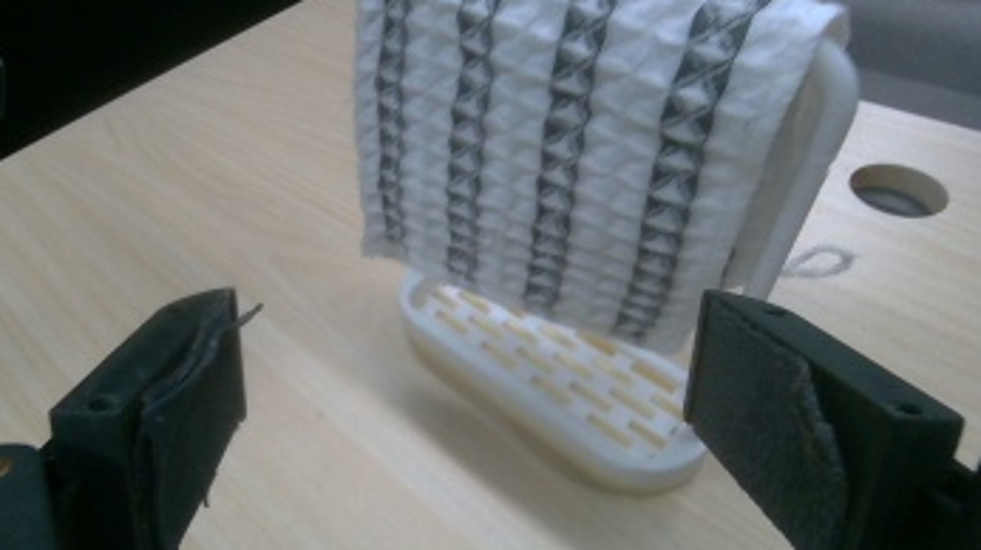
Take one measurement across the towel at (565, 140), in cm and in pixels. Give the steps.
Physical size: about 13.8 cm
Edges: (357, 100), (777, 182)
Size in the image = sqrt((777 - 357)^2 + (182 - 100)^2) = 428 px
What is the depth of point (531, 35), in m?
0.169
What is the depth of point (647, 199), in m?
0.173
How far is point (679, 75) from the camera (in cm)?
14.7
